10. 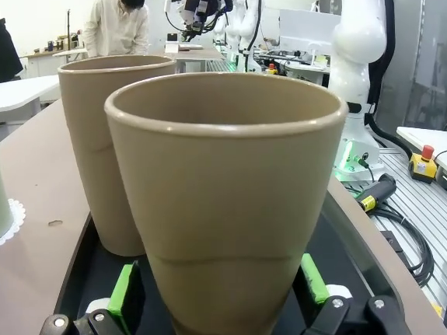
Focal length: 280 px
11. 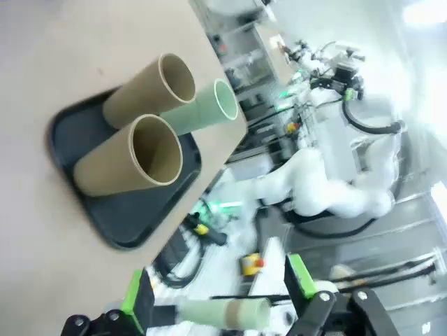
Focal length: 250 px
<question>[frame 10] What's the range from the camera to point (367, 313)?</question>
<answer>Approximately 8.2 centimeters.</answer>
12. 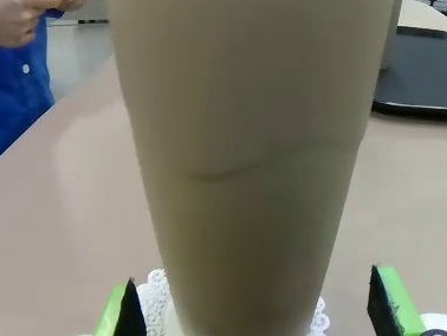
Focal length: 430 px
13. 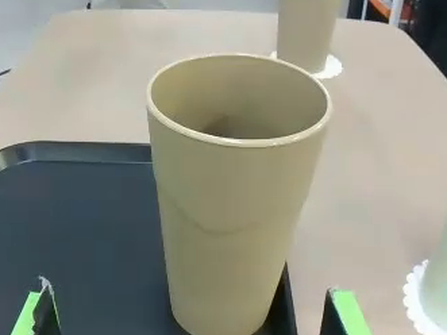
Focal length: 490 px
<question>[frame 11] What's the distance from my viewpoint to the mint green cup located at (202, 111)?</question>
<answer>Roughly 45.9 centimeters.</answer>
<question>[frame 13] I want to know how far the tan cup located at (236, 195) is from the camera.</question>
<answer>It's roughly 20.3 centimeters from the lens.</answer>
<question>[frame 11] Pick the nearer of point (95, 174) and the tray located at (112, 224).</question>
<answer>Point (95, 174) sits closer.</answer>
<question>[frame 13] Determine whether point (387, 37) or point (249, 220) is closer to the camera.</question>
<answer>Point (249, 220), I think.</answer>
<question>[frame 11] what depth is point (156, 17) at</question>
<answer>It's roughly 61.5 centimeters from the lens.</answer>
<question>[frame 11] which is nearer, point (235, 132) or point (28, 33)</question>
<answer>It looks like point (28, 33) is nearer.</answer>
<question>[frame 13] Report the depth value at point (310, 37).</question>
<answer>Looks like 56.6 centimeters.</answer>
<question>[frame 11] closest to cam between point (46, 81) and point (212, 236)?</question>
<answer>I'd say point (46, 81).</answer>
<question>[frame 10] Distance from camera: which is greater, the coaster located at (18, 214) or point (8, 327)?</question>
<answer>The coaster located at (18, 214).</answer>
